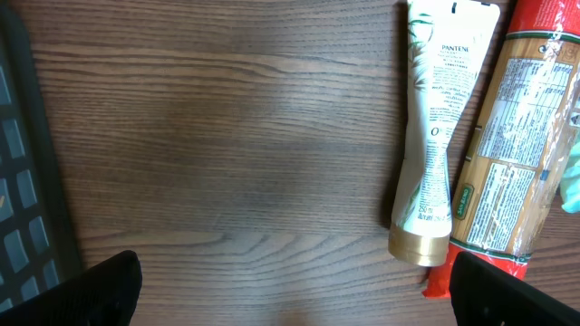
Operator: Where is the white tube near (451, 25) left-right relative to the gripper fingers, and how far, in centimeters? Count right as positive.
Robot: +12.4
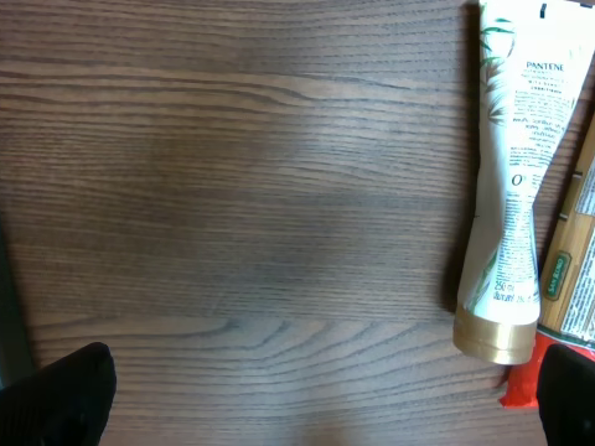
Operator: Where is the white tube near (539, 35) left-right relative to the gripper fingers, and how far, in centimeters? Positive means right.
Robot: +12.3
